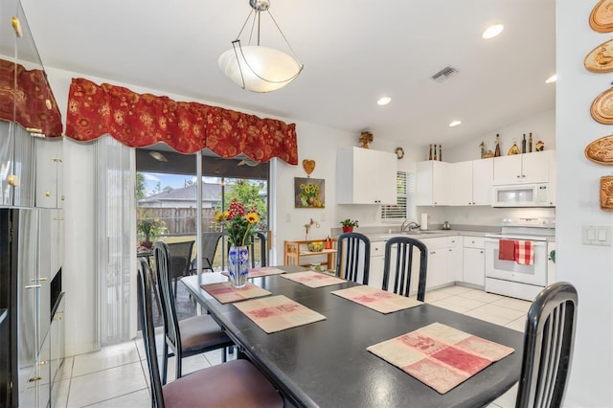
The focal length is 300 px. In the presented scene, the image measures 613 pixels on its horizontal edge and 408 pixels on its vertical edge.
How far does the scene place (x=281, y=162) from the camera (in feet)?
12.9

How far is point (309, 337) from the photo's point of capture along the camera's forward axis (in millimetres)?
1231

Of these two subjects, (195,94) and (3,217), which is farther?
(195,94)

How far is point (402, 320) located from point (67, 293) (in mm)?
2849

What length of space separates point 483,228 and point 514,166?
1.22 meters

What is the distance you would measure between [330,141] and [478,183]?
8.72ft

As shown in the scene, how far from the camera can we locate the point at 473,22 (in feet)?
8.48

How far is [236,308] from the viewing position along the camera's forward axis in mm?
1566

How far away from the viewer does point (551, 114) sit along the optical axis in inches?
179

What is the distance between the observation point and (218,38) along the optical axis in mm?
2426

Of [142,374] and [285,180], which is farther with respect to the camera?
[285,180]

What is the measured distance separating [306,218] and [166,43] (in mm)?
2549

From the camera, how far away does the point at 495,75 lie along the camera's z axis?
347 centimetres

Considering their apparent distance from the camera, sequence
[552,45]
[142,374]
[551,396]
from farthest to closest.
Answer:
[552,45], [142,374], [551,396]

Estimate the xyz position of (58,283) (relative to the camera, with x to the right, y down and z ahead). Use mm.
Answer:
(-1857, 593, 2271)

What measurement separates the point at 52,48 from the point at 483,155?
5.77 meters

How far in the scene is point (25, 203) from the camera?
135cm

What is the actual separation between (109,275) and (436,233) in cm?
460

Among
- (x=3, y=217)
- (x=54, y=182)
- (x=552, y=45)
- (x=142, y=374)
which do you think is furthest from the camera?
(x=552, y=45)

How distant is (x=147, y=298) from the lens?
1139 mm

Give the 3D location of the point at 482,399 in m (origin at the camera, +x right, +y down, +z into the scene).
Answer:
(0.49, 0.55, 0.85)

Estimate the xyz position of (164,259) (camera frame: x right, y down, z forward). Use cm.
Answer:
(-78, 30, 166)

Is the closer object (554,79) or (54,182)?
(54,182)
